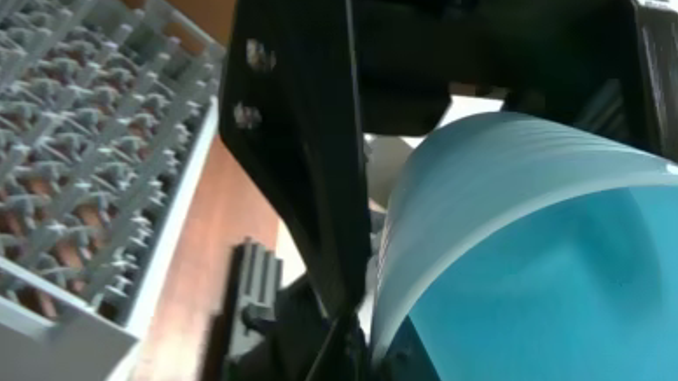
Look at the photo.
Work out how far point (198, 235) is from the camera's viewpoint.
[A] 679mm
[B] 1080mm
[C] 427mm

[A] 679mm

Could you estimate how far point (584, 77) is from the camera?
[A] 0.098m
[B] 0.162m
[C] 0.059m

[B] 0.162m

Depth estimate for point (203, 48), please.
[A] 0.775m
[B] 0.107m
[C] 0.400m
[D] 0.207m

[A] 0.775m

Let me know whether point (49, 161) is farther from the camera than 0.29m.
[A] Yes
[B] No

[A] Yes

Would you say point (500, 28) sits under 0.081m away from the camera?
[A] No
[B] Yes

[A] No

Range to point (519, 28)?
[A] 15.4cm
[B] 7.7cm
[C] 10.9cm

[A] 15.4cm

